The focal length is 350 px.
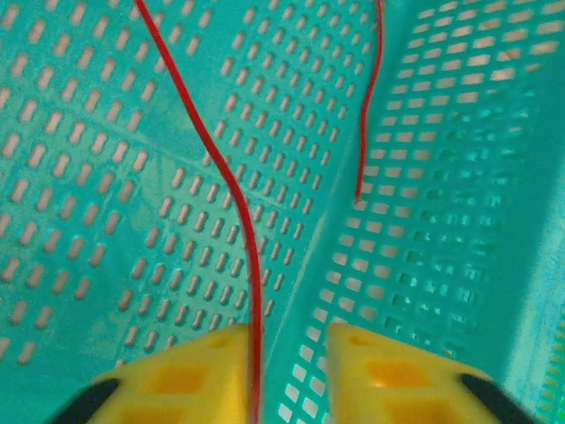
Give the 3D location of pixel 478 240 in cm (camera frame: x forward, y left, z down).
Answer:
(14.2, -8.0, 1.2)

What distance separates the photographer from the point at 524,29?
0.16 metres

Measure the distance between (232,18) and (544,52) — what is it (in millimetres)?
143

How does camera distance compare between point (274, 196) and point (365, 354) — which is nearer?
point (365, 354)

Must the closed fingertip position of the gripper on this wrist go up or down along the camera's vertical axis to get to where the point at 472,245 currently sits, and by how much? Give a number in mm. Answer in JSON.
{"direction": "up", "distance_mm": 21}

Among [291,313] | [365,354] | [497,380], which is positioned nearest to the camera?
[365,354]

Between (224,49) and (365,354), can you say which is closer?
(365,354)

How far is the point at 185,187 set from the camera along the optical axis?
165mm

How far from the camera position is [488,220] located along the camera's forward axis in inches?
5.60

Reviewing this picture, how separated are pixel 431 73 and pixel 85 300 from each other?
207 millimetres

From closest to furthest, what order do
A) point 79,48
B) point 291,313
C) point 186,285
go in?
point 79,48
point 186,285
point 291,313

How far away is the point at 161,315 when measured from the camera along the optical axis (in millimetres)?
163

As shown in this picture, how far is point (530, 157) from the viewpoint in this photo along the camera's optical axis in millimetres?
139

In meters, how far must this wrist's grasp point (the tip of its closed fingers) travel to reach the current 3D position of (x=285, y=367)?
0.10

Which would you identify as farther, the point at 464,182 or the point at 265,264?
the point at 265,264

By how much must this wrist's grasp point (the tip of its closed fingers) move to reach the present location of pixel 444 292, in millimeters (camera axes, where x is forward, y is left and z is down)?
(51, -66, -1)

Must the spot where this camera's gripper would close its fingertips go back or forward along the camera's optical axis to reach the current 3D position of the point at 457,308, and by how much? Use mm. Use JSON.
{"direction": "forward", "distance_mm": 45}

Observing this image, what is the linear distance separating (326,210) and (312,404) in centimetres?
10.1

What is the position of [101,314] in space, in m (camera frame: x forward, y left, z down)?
(0.151, 0.080, 0.045)

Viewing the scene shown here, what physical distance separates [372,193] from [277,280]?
70mm

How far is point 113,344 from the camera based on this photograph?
0.15 metres

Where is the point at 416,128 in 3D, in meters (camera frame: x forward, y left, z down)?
(0.185, -0.071, -0.044)

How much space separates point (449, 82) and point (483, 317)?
119 millimetres

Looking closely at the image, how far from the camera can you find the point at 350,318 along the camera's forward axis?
0.564 ft

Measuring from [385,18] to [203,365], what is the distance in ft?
0.73

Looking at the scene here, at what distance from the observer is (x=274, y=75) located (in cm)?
18.3

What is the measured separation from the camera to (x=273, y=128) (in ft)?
0.61
